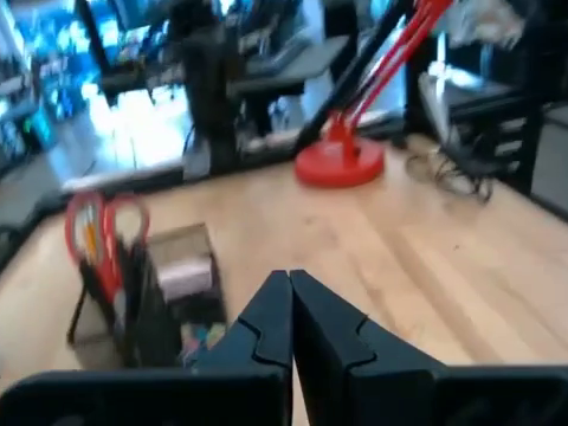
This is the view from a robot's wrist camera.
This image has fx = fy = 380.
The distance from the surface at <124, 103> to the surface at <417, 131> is 36.8 inches.
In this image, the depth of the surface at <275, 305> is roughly 3.2 inches.
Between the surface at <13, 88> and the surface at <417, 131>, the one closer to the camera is the surface at <417, 131>.
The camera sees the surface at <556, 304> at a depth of 13.5 inches.
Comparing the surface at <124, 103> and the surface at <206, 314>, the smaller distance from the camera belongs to the surface at <206, 314>.
